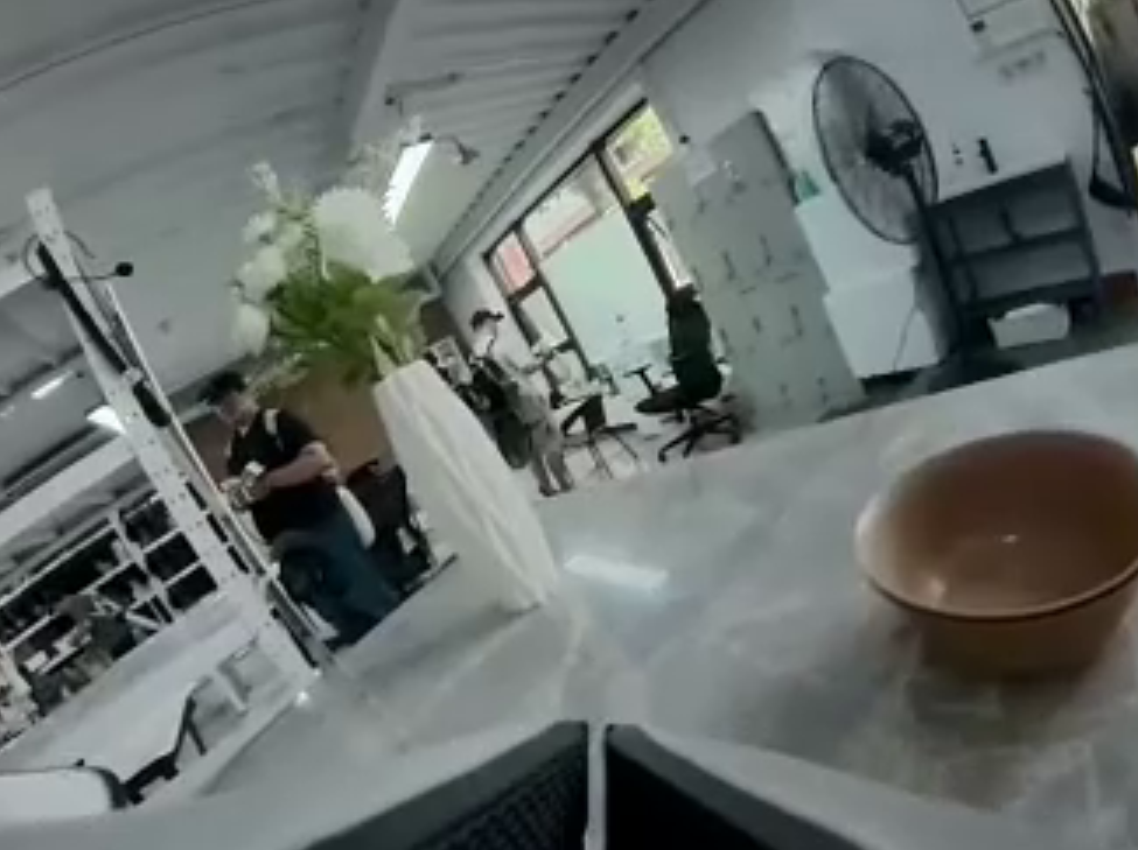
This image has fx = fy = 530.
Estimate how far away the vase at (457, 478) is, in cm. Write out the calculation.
Real size ≈ 7.8 cm
Opposite edges: (419, 508), (500, 447)
Size in the image = sqrt((500 - 419)^2 + (508 - 447)^2) = 101 px
Depth = focal length * real size / size in the image = 530 * 7.8 / 101 = 40.9 cm
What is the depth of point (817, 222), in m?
2.505
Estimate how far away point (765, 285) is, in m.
2.977
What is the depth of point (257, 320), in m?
0.332
